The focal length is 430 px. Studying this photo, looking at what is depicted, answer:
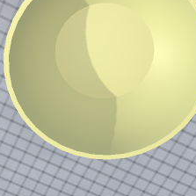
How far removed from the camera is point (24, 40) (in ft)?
0.817

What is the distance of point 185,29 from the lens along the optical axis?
0.253 meters

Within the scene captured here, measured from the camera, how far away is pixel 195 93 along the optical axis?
0.256 metres

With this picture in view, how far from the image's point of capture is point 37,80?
0.266 m
